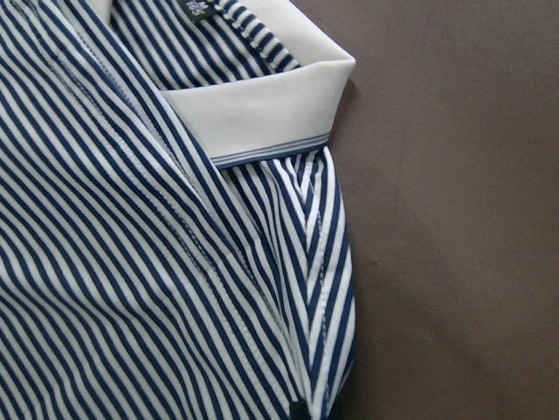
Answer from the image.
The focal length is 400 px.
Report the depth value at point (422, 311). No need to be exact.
184 millimetres from the camera.
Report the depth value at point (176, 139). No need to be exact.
194 millimetres from the camera.
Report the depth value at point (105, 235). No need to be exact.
203 millimetres from the camera.
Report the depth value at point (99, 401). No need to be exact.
199 millimetres from the camera.
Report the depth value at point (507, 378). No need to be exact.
178 millimetres from the camera.
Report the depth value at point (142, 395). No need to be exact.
196 millimetres from the camera.
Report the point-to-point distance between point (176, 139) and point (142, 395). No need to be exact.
~125 millimetres
